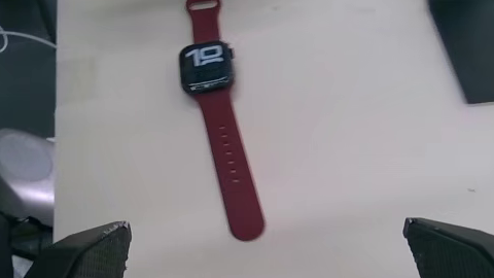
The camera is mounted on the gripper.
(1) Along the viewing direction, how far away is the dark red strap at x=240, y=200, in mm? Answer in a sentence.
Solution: The dark red strap at x=240, y=200 appears at a camera distance of 224mm.
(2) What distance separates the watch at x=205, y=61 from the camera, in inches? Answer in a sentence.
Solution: The distance between the lens and the watch at x=205, y=61 is 10.3in.
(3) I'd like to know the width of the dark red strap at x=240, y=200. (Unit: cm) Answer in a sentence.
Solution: The span of the dark red strap at x=240, y=200 from edge to edge is 1.8cm.
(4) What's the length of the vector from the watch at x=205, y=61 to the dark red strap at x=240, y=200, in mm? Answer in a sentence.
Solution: The actual distance between the watch at x=205, y=61 and the dark red strap at x=240, y=200 is close to 99mm.
